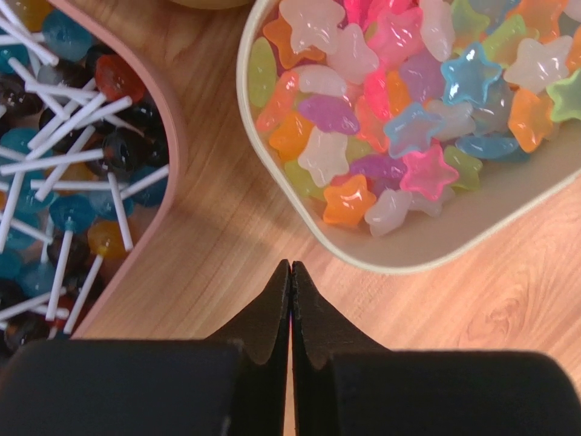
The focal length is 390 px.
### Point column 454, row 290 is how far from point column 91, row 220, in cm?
16.2 cm

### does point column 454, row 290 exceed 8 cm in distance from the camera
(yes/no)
yes

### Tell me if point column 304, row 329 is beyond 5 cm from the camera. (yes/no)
yes

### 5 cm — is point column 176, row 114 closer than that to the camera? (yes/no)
no

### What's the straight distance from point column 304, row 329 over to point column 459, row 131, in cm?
9.5 cm

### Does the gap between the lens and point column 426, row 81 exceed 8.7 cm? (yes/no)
yes

